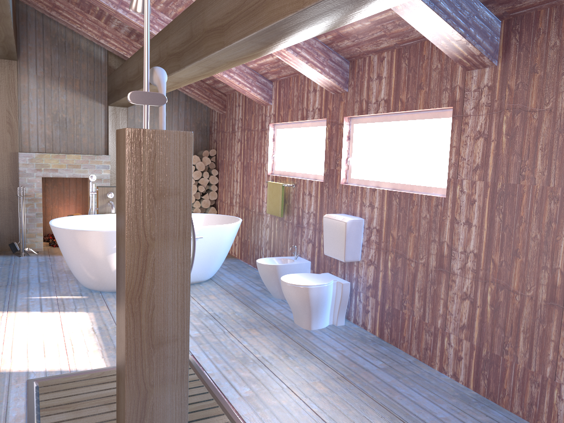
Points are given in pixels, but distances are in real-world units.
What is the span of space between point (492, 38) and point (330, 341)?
92.3 inches

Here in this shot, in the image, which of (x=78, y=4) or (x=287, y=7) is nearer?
(x=287, y=7)

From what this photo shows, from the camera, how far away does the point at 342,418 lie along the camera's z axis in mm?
2633

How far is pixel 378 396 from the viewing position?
289 cm

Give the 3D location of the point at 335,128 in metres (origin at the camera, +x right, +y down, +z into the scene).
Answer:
(0.48, -0.75, 4.37)

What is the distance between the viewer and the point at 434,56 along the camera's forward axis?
326 cm

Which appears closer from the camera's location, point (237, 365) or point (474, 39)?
point (474, 39)

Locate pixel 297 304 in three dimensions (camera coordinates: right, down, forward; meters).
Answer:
(0.12, 0.74, 3.89)

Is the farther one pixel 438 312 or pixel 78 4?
pixel 78 4

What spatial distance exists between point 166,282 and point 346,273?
252 cm

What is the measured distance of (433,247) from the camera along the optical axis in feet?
10.8

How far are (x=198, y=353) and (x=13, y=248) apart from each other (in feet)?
13.0

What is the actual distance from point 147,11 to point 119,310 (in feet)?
4.12

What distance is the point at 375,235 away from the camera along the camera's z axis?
3.86m

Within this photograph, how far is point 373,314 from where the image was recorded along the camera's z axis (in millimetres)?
3910

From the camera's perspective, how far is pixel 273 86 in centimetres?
550

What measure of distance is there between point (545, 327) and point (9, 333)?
3596 millimetres

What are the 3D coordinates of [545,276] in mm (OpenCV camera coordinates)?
(1386, 343, 2569)

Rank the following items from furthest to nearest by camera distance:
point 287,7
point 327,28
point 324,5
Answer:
point 327,28 > point 287,7 > point 324,5

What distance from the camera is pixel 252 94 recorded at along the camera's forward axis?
5.46 meters

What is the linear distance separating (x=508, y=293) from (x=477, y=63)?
1348mm

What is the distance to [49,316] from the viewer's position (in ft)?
13.2

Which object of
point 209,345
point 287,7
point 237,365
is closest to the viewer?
point 287,7
